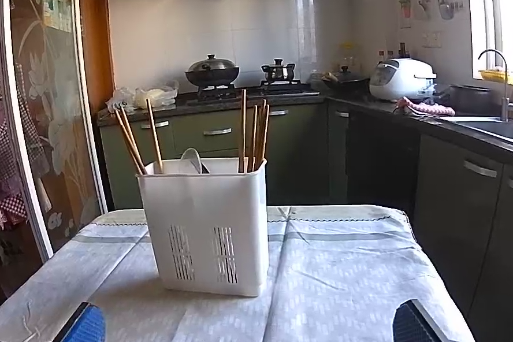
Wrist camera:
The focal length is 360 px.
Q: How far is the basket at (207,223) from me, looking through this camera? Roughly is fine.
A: I'd estimate 0.39 meters.
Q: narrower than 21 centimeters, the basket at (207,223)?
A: yes
